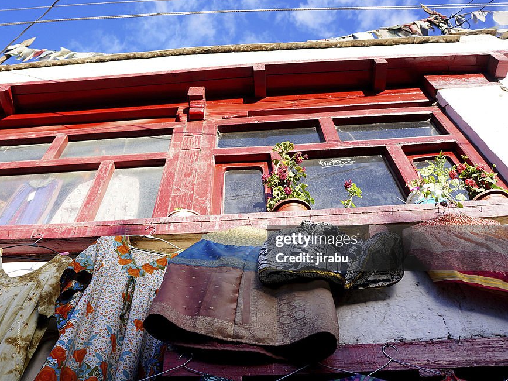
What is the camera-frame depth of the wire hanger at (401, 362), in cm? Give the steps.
Opposite edges: (369, 373), (442, 374)
Actual span across the line of sight ≈ 33.0 cm
Apparent span = √((442 - 369)² + (374 - 373)²) = 73 px
Focal length ≈ 460 px
Depth = focal length · actual span / apparent span = 460 · 33.0 / 73 = 207.9 cm
